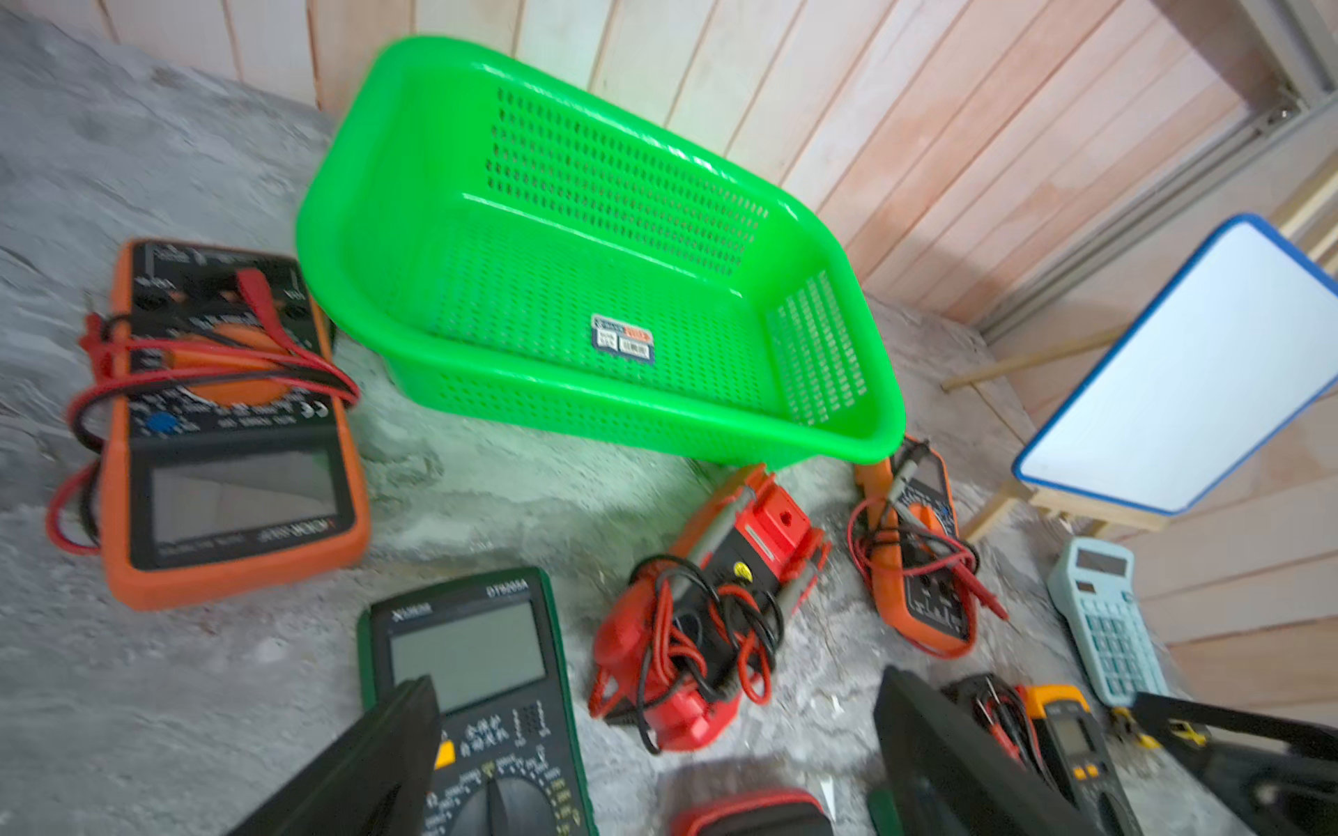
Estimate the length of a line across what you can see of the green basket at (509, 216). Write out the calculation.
True span ≈ 36.1 cm
Edges: (324, 162), (901, 438)
Span in pixels = sqrt((901 - 324)^2 + (438 - 162)^2) = 640 px
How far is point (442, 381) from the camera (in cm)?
24.7
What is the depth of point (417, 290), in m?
0.32
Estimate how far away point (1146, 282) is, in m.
0.61
